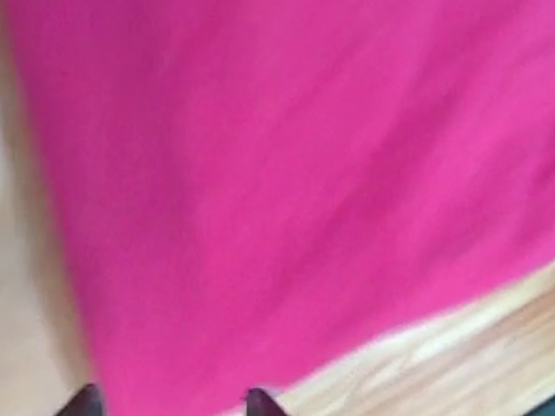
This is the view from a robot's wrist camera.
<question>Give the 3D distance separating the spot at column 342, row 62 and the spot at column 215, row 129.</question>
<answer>Roughly 3.8 centimeters.</answer>
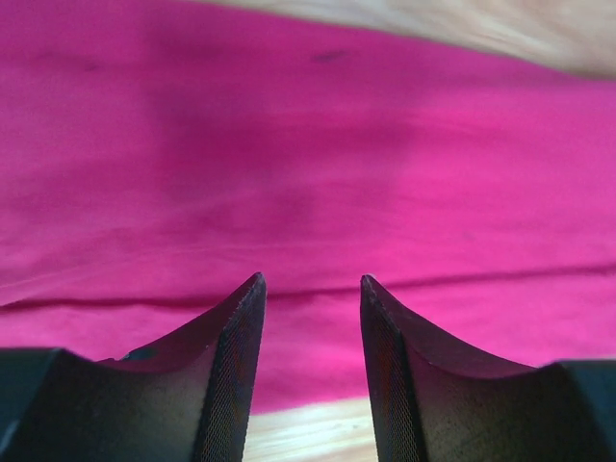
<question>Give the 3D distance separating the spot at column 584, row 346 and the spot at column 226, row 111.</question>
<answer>Roughly 34.3 centimeters.</answer>
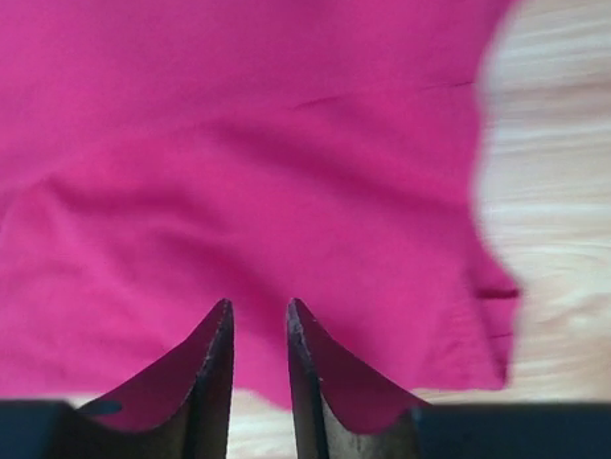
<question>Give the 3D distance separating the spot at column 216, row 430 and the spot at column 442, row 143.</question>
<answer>Roughly 17.1 centimeters.</answer>
